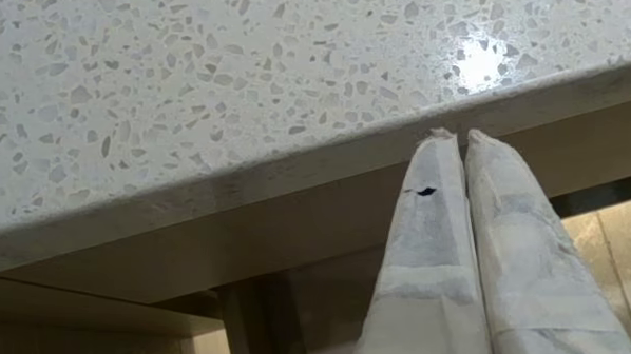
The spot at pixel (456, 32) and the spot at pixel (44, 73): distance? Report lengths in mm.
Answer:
approx 124 mm
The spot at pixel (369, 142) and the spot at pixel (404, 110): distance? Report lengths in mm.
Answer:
approx 14 mm
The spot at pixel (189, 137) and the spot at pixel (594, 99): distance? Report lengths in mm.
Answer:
approx 126 mm
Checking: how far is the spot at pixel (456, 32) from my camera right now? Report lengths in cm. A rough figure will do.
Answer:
Roughly 20 cm.
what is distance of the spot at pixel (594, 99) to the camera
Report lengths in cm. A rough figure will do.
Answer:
About 21 cm from the camera.
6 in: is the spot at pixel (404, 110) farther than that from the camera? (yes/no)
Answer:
yes
